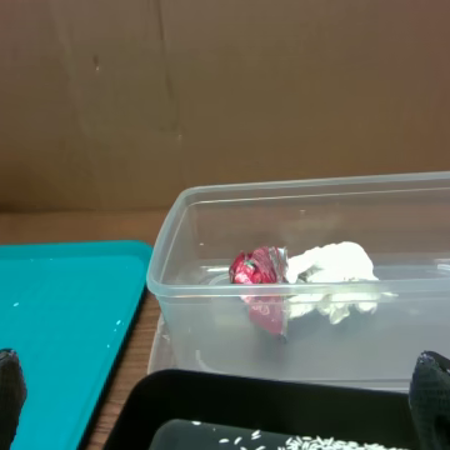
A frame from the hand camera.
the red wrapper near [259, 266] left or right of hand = right
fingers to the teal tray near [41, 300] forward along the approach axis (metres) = 0.30
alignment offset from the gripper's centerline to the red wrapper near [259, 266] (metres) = 0.04 right, 0.13 down
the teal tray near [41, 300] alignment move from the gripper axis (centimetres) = 19 left, 19 down
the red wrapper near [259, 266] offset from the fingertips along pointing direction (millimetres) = 270
